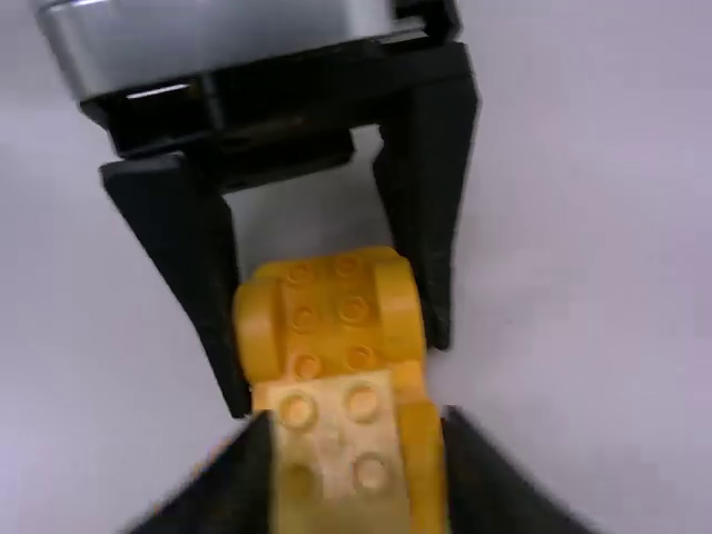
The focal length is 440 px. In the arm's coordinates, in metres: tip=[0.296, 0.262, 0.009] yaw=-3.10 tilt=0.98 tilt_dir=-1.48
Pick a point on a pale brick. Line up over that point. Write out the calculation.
Pale brick: at (339, 446)
Spot straight below the gripper: (363, 438)
Offset right in the image: about -0.006 m
Offset up in the image: about -0.002 m
Image right, in the arm's axes = (cos(yaw), sin(yaw)) = (cos(-3.10), sin(-3.10)) = (-0.999, -0.042)
Image up, in the arm's axes = (-sin(yaw), cos(yaw)) = (0.042, -0.999)
Move = offset right * image right + offset up * image up = -0.006 * (-0.999, -0.042) + (-0.002) * (0.042, -0.999) = (0.006, 0.002) m
Target = tip + move = (0.296, 0.262) + (0.006, 0.002) = (0.302, 0.264) m
Distance to move = sqrt(0.006^2 + 0.002^2) = 0.006 m
Lined up before moving (within 0.02 m)? 0.006 < 0.02, so yes
